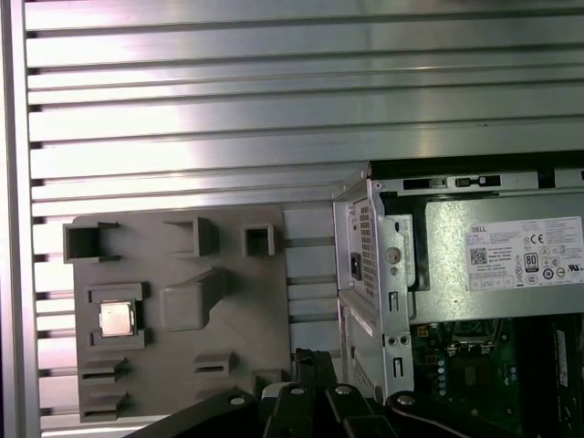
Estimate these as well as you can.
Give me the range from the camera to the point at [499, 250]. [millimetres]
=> 227 millimetres.
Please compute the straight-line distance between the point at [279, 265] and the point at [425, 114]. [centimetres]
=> 22.8 centimetres.
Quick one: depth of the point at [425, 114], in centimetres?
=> 39.1 centimetres.
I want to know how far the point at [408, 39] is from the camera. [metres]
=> 0.393 metres.
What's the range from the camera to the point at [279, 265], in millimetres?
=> 377 millimetres.
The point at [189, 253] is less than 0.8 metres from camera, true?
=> Yep.
